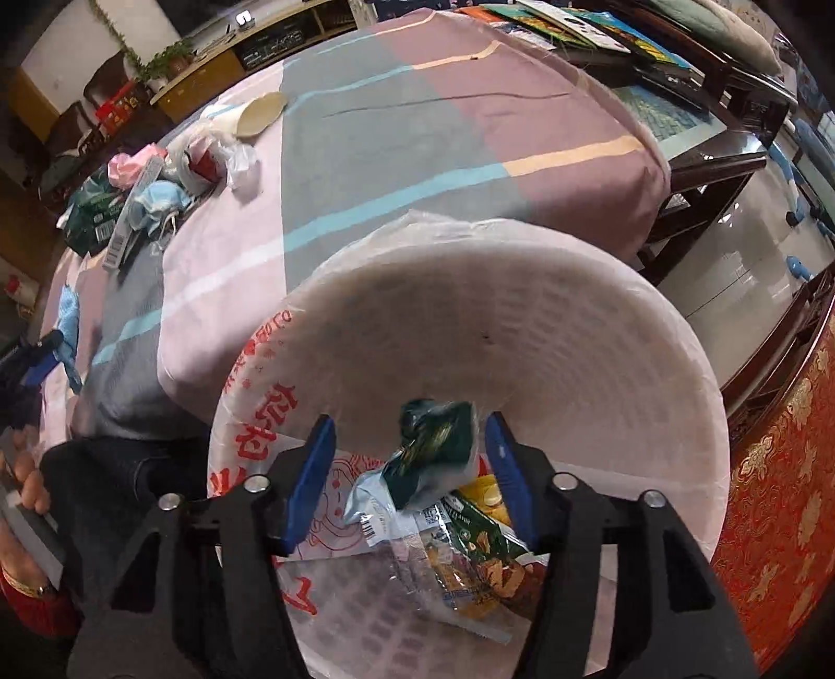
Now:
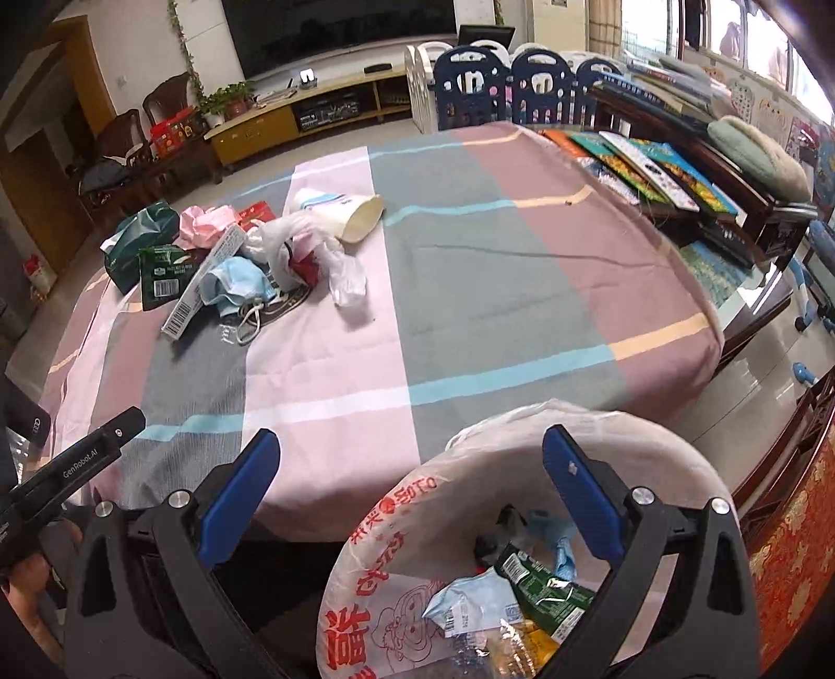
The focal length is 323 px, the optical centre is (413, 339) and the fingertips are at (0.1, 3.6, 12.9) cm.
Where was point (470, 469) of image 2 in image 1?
[328, 298]
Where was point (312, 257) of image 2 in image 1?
[209, 157]
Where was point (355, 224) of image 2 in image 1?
[252, 119]
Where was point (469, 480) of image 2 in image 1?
[335, 313]
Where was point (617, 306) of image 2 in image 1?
[517, 130]
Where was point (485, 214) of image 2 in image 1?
[381, 81]
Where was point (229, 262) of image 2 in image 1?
[150, 188]
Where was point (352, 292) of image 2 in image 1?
[236, 171]
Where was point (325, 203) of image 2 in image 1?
[227, 111]
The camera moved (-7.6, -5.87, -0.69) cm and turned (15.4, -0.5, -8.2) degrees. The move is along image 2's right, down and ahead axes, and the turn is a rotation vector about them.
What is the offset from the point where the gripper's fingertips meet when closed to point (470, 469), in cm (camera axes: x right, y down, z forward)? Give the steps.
In image 1: (328, 298)
Lens distortion: small
Corrected for the turn = (328, 298) rotated by (-15.4, 0.5, 8.2) degrees = (332, 374)
Disparity in x = 332 − 470 = -138 px
Pixels from centre = 332 − 413 = -81 px
Depth = (focal length × move right − pixels from centre × move ahead) / disparity = (323 × (-7.6) − (-81) × (-0.69)) / (-138) = (-2454.8 − 55.89) / (-138) = -2510.69 / (-138) = 18.2 cm
Right of the camera ≈ 3.5 cm
Down from the camera ≈ 7.9 cm
Offset = (right, down, depth) − fingertips = (3.5, 7.9, 18.2) − (0.1, 3.6, 12.9) = (3.4, 4.3, 5.3) cm
Between the fingers? no
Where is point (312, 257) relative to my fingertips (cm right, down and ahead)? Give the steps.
In image 1: (209, 157)
Lens distortion: too large to triangulate
Depth by eye ≈ 26.3 cm
Right of the camera ≈ -8.8 cm
Down from the camera ≈ -7.0 cm
Offset = (right, down, depth) − fingertips = (-8.8, -7.0, 26.3) − (0.1, 3.6, 12.9) = (-8.9, -10.6, 13.4) cm
Between the fingers? no
